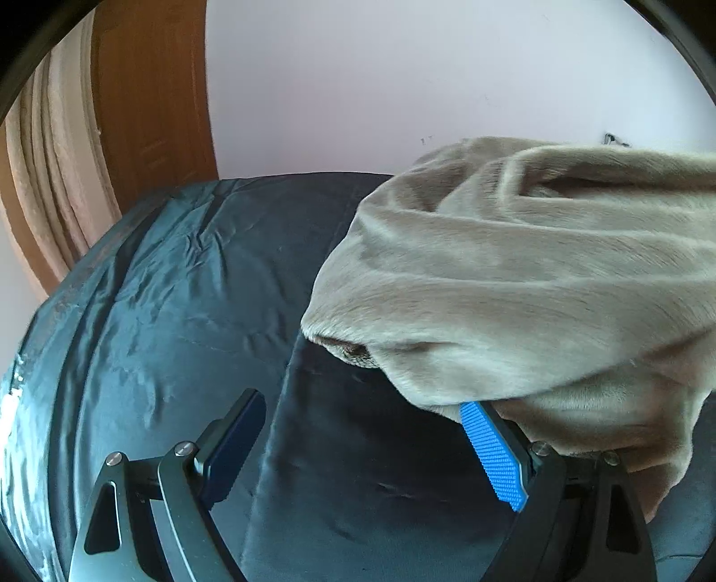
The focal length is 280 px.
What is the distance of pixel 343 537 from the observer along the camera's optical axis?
110 millimetres

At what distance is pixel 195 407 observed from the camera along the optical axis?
0.520 ft

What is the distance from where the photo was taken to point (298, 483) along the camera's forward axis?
13.2 cm

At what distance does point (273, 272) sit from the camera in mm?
238

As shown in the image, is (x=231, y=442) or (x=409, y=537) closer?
(x=231, y=442)

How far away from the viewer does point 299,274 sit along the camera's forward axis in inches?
9.39

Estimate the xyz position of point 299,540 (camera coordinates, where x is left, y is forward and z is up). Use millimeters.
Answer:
(33, 107, -122)

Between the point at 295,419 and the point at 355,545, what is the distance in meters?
0.086

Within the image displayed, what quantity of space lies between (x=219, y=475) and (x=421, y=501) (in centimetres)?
11.7

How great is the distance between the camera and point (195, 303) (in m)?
0.215

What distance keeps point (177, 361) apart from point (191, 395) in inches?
1.39

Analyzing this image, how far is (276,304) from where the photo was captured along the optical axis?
216 mm

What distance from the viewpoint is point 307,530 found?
11.2 centimetres

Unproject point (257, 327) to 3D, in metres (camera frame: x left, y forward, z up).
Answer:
(0.081, 0.201, -0.012)

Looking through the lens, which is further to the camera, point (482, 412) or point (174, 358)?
point (174, 358)

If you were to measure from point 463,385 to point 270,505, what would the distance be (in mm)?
122

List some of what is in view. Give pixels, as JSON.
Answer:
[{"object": "curtain", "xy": [54, 187]}]

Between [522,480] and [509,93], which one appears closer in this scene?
[522,480]
